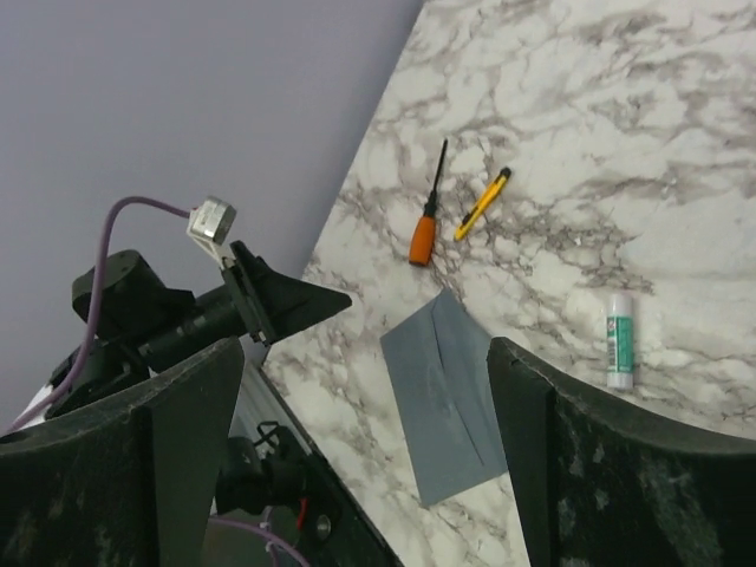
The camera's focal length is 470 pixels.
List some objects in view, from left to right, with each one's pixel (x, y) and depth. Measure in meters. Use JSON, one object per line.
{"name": "orange screwdriver", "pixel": [424, 234], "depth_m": 0.600}
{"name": "gray folded cloth", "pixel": [436, 359], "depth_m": 0.555}
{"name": "yellow utility knife", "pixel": [494, 189], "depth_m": 0.549}
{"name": "glue stick", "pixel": [619, 330], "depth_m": 0.393}

